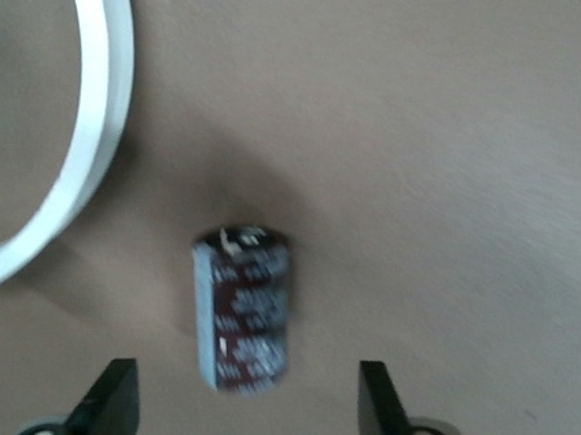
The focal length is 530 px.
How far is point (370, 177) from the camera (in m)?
0.174
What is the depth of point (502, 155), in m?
0.172
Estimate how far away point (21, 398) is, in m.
0.195
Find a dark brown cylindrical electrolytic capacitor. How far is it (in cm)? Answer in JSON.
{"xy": [241, 262], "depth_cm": 15.3}
